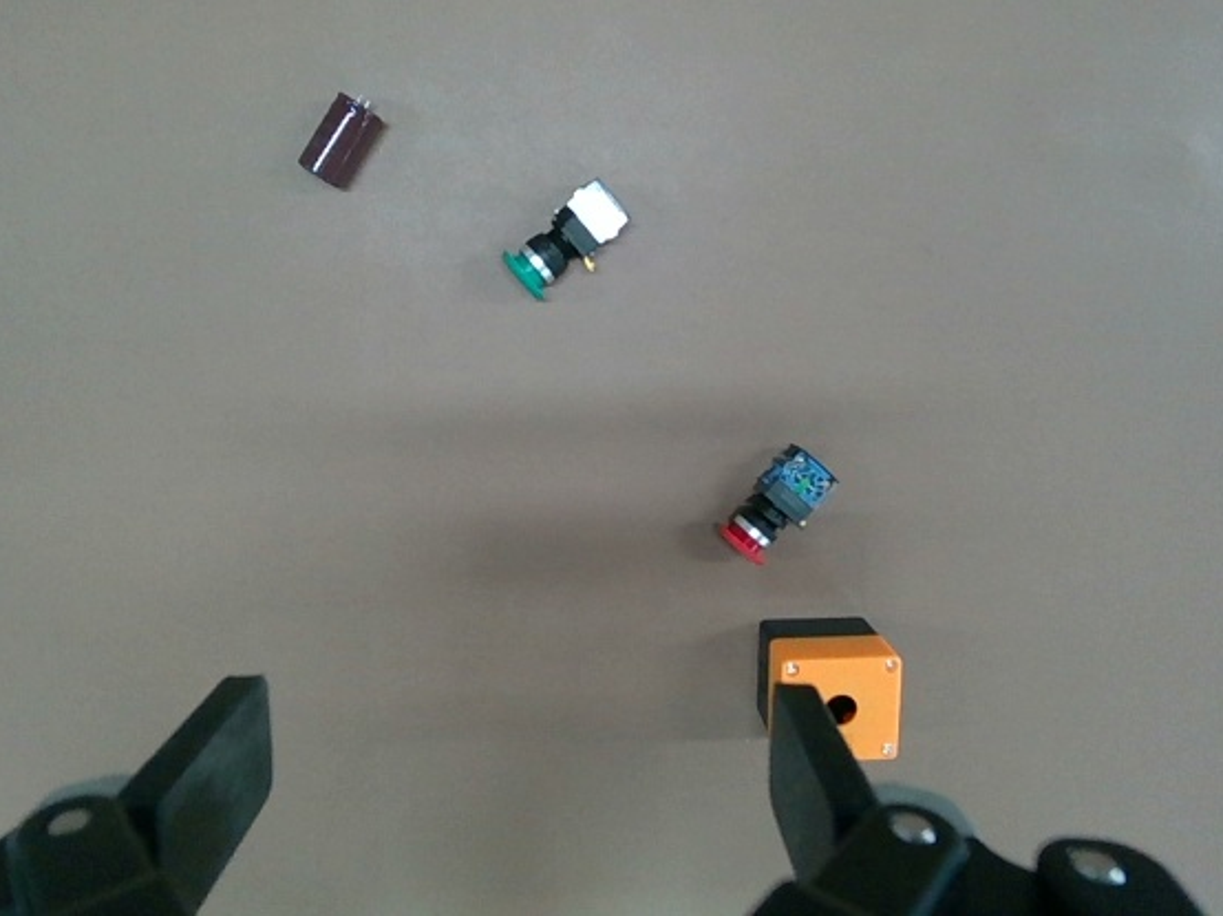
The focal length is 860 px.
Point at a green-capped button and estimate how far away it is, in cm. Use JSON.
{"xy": [564, 248], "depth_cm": 53.6}
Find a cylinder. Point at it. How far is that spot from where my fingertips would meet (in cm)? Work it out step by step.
Where the fingertips would meet: pixel (527, 700), depth ≈ 16.4 cm
Cylinder: pixel (345, 140), depth ≈ 51.6 cm
Forward = object depth - fingertip depth = 51.6 - 16.4 = 35.2 cm
Right of the fingertips ≈ -13.4 cm
Down from the fingertips ≈ -21.1 cm
Distance = √(forward² + right² + down²) = √(35.2² + (-13.4)² + (-21.1)²) = 43.2 cm
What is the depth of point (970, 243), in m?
0.561
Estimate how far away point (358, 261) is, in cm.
55.2
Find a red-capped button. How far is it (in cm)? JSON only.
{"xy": [778, 510], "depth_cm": 56.4}
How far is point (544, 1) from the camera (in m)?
0.531
